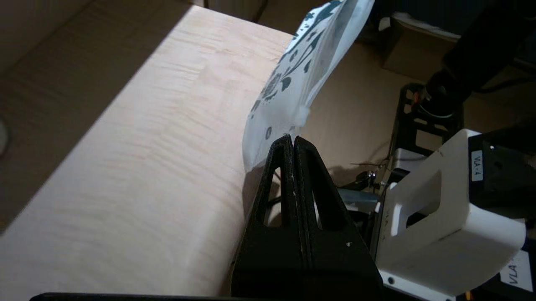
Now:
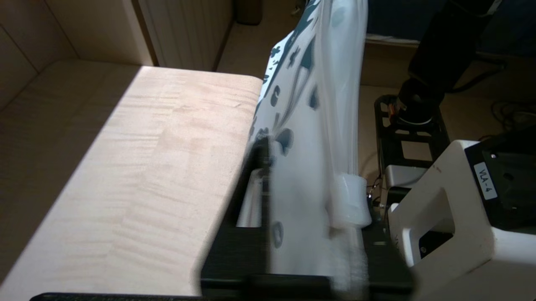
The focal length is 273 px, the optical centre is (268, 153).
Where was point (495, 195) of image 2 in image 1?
[481, 178]
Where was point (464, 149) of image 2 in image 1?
[468, 137]
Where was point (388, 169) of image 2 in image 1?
[397, 151]
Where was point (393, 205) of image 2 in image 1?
[393, 183]
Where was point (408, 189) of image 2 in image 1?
[409, 171]
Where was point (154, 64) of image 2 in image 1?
[204, 5]
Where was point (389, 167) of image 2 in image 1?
[399, 150]
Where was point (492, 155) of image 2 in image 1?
[491, 146]
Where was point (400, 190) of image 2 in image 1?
[401, 172]
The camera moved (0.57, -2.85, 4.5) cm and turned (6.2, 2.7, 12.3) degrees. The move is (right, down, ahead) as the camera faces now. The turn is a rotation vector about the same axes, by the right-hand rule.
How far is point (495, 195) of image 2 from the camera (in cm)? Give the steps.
Match in image 1: (481, 178)
Lens distortion: small
Corrected for the turn = (481, 178) rotated by (-6.2, -2.7, -12.3) degrees = (466, 163)
Shift in y = 163 - 195 = -32 px
Pixels from centre = 163 - 153 = 10 px
Depth = (focal length · move down - pixels from centre · move ahead) / shift = (273 · (-2.85) - 10 · 4.5) / (-32) = (-778.05 - 45) / (-32) = -823.05 / (-32) = 25.7 cm
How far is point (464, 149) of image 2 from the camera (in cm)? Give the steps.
Match in image 1: (468, 137)
Lens distortion: small
Corrected for the turn = (468, 137) rotated by (-6.2, -2.7, -12.3) degrees = (443, 127)
Shift in y = 127 - 149 = -22 px
Pixels from centre = 127 - 153 = -26 px
Depth = (focal length · move down - pixels from centre · move ahead) / shift = (273 · (-2.85) - (-26) · 4.5) / (-22) = (-778.05 - (-117)) / (-22) = -661.05 / (-22) = 30.0 cm
